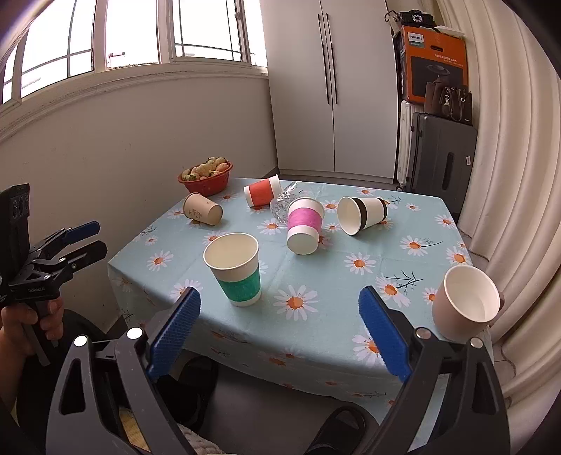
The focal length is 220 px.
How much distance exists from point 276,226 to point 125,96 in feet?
2.575

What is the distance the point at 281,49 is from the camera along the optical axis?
1229 millimetres

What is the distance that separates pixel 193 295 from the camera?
105 millimetres

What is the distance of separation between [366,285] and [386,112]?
1.506 metres

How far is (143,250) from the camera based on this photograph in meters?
0.453

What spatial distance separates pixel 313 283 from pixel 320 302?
3.9cm

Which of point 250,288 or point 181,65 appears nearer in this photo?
point 250,288

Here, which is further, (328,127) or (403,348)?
(328,127)

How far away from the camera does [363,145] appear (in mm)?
1483

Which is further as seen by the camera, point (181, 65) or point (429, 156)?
point (429, 156)

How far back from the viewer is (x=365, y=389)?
0.808ft

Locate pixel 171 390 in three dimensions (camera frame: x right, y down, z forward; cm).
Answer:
(-26.1, 38.6, 37.3)

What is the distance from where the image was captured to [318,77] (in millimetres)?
1291

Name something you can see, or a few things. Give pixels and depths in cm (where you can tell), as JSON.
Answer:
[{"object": "beige ceramic cup", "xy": [464, 303]}, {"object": "pink-banded cup", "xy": [304, 226], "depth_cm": 36.6}, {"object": "orange cup", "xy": [262, 191], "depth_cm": 52.5}, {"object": "green-banded paper cup", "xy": [235, 268], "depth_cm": 25.1}, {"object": "black-banded cup", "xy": [361, 214], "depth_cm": 37.7}, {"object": "tan cup", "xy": [202, 209], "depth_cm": 48.3}]

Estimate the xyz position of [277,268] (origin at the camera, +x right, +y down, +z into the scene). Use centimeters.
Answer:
(-0.1, 6.1, 37.0)

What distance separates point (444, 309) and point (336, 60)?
168.5 centimetres

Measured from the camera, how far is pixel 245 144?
1.412 metres

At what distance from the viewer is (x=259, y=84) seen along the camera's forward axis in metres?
1.377
